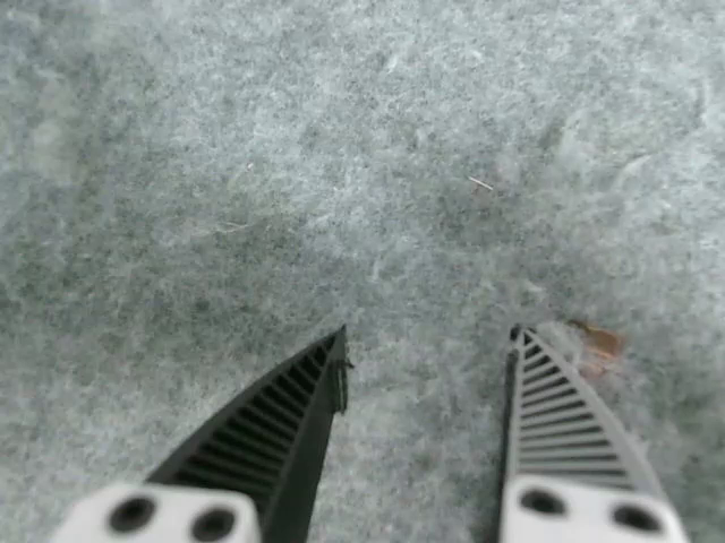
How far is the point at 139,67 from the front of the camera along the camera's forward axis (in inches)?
5.92

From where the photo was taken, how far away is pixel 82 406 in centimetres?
14.2

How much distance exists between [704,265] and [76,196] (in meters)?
0.181

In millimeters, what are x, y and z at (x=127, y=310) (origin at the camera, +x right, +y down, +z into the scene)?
(-66, 11, 144)

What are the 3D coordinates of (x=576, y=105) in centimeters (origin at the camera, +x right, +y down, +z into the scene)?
(6.3, -4.9, 15.1)

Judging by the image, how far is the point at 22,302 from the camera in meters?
0.144

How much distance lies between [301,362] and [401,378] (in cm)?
3.7

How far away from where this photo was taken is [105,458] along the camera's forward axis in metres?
0.140

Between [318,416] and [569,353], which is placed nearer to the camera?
[318,416]

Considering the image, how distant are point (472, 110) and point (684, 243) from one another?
72 mm

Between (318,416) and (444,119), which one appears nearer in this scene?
(318,416)

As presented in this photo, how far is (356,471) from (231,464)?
6.3 cm

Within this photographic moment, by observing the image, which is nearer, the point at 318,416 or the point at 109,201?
the point at 318,416

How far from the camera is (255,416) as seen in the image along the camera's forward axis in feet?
0.322

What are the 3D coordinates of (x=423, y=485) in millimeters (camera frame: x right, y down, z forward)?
(17, 59, 141)

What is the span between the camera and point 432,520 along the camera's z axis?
14.0 centimetres

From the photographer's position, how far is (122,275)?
0.145 m

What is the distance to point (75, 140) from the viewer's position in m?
0.148

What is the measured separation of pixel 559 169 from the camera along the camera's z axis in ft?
0.490

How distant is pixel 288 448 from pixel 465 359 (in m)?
0.067

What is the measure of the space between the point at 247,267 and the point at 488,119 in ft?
0.271
